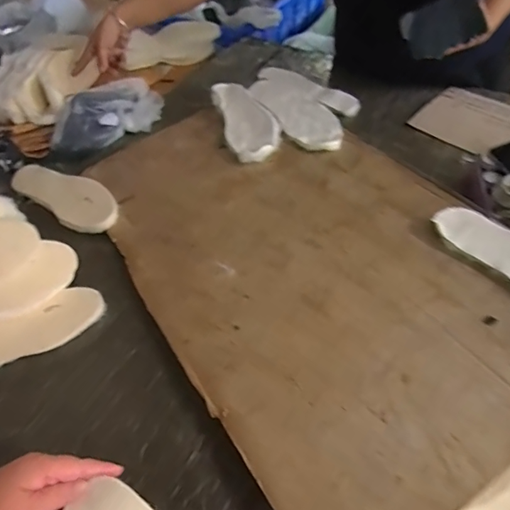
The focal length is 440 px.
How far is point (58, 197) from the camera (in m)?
0.83
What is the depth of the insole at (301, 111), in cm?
88.1
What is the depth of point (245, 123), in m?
0.89
